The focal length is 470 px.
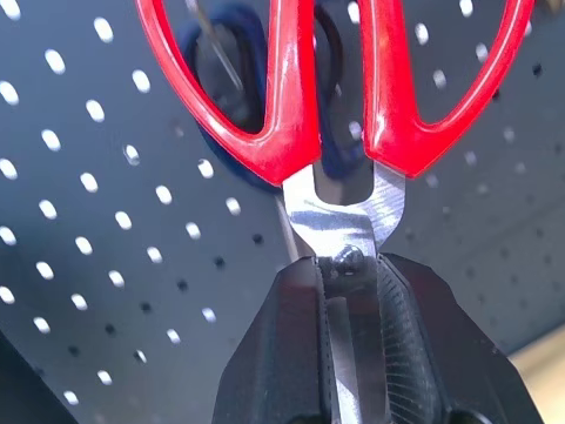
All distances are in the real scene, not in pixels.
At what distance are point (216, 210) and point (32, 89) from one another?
3.55 inches

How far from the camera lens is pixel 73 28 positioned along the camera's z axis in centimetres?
18.5

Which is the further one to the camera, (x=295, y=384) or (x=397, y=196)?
(x=397, y=196)

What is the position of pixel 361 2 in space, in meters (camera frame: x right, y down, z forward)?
(0.015, -0.041, 0.090)

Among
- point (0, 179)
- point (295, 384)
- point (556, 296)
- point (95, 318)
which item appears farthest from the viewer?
point (556, 296)

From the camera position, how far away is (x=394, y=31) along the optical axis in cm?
8.8

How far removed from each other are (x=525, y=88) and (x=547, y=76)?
0.012m

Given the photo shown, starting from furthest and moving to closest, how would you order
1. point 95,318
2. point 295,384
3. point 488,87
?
1. point 95,318
2. point 488,87
3. point 295,384

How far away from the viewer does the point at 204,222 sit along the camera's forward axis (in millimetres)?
227

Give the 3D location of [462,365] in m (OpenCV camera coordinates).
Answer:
(0.025, 0.022, 0.063)

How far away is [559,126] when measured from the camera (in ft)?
0.781

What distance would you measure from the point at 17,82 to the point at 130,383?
17.1 cm

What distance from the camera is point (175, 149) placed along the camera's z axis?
0.686ft

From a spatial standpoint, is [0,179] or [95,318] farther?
[95,318]

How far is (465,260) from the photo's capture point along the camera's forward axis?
10.68 inches

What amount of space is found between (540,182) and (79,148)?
238mm

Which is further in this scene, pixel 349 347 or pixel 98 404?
pixel 98 404

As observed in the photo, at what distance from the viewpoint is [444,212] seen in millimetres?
252

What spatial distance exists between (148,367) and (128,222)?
9.4 cm

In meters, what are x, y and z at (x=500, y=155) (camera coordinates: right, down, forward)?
(0.116, -0.030, 0.241)

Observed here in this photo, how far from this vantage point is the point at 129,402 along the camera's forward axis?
0.911 feet

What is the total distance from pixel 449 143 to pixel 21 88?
173 mm

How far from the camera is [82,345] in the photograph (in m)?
0.253
